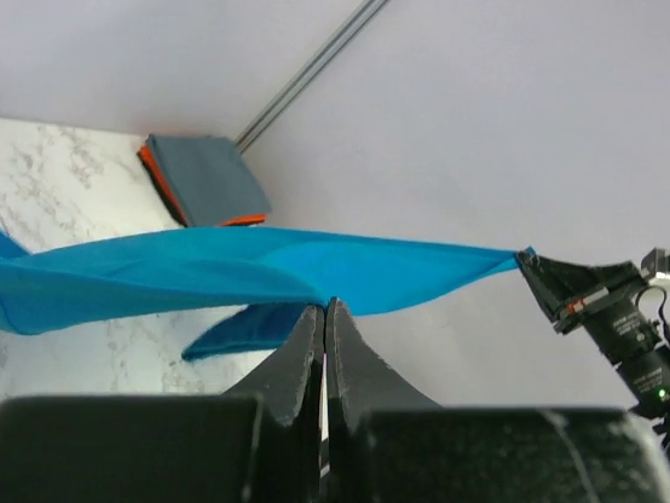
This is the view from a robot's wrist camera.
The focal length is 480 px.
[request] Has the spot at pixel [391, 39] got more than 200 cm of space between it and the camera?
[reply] no
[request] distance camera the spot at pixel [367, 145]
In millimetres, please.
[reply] 1007 mm
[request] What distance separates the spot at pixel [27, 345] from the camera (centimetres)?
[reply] 59.5 cm
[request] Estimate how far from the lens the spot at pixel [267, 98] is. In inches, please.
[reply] 42.7 in
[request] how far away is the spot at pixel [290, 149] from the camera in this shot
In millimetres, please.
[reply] 1109 mm
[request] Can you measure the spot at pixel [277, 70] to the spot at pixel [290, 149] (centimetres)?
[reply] 17.8 cm
